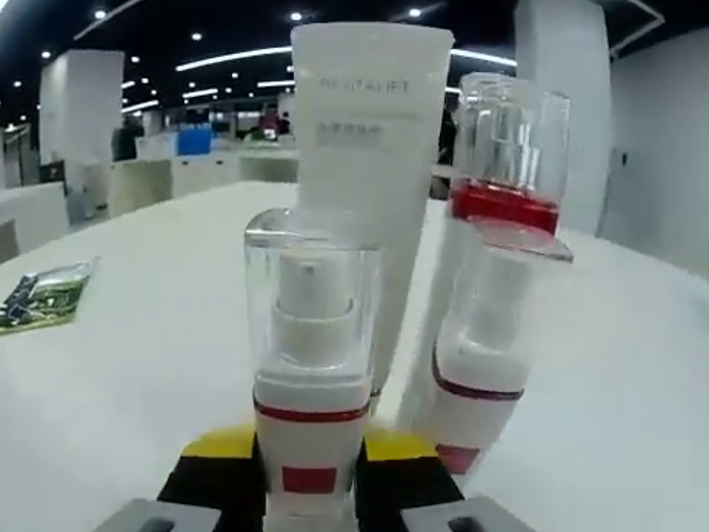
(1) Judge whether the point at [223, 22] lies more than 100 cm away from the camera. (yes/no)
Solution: yes
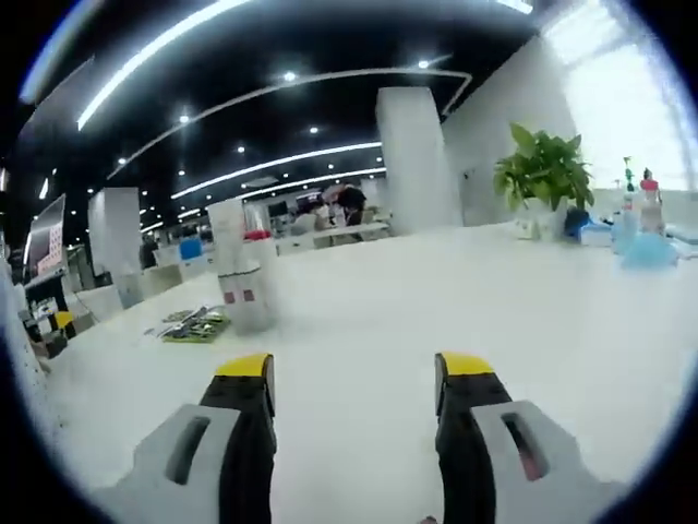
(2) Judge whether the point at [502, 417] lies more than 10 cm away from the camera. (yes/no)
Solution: no
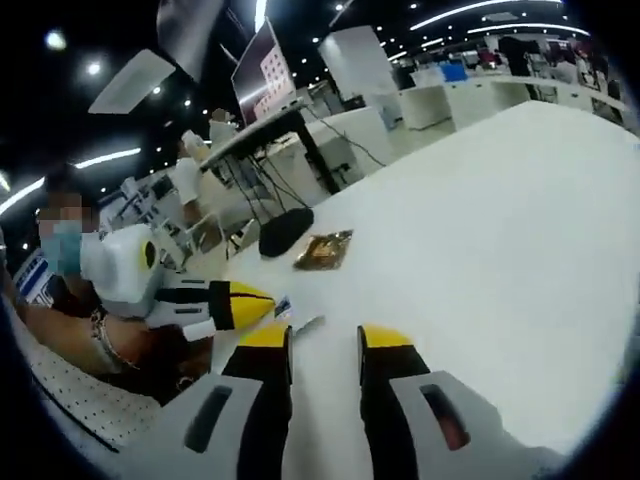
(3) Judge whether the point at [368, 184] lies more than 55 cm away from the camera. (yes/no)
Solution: no
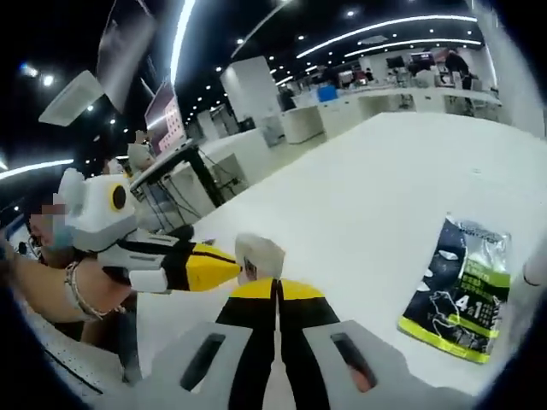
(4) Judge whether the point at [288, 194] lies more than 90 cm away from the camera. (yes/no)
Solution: no
